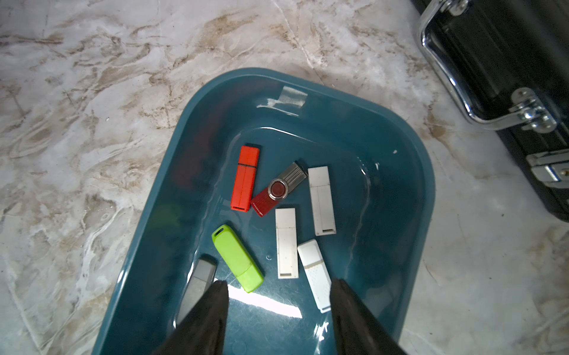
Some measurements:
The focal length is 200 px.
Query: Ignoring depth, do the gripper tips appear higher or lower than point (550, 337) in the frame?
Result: higher
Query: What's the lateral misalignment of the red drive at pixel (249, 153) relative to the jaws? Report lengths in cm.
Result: left by 3 centimeters
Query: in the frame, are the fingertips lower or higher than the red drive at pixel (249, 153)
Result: lower
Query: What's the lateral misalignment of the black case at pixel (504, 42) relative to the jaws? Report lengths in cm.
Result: right by 16 centimeters
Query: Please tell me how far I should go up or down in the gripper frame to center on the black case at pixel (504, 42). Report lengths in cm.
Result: up by 10 centimeters
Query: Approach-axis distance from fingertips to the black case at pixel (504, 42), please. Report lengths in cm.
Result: 11 centimeters
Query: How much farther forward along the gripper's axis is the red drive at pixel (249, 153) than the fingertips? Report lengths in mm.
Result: 108 millimeters
